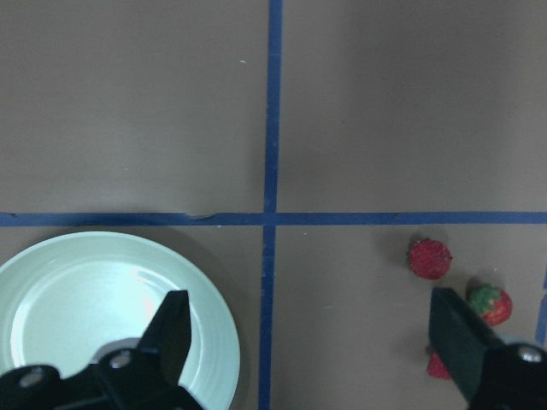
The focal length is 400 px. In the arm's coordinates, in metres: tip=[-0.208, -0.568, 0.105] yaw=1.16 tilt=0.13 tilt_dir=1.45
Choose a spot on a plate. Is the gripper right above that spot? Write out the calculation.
Plate: pixel (79, 292)
Spot straight below the gripper: (278, 227)
Gap right in the picture ≈ -0.141 m
Gap up in the picture ≈ -0.040 m
Picture right, in the arm's axes = (cos(yaw), sin(yaw)) = (cos(1.16), sin(1.16)) = (0.399, 0.917)
Picture up, in the arm's axes = (-sin(yaw), cos(yaw)) = (-0.917, 0.399)
Move = gap right × picture right + gap up × picture up = -0.141 × (0.399, 0.917) + (-0.040) × (-0.917, 0.399) = (-0.020, -0.145) m
Target = tip + move = (-0.208, -0.568) + (-0.020, -0.145) = (-0.228, -0.713) m
Distance to move = √((-0.020)² + (-0.145)²) = 0.146 m
Lined up (within 0.02 m)? 0.146 ≥ 0.02, so no
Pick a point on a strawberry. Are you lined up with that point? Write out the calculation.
Strawberry: pixel (489, 301)
Spot straight below the gripper: (278, 227)
Gap right in the picture ≈ 0.159 m
Gap up in the picture ≈ -0.063 m
Picture right, in the arm's axes = (cos(yaw), sin(yaw)) = (cos(1.16), sin(1.16)) = (0.399, 0.917)
Picture up, in the arm's axes = (-sin(yaw), cos(yaw)) = (-0.917, 0.399)
Move = gap right × picture right + gap up × picture up = 0.159 × (0.399, 0.917) + (-0.063) × (-0.917, 0.399) = (0.121, 0.121) m
Target = tip + move = (-0.208, -0.568) + (0.121, 0.121) = (-0.087, -0.447) m
Distance to move = √(0.121² + 0.121²) = 0.171 m
Lined up (within 0.02 m)? 0.171 ≥ 0.02, so no
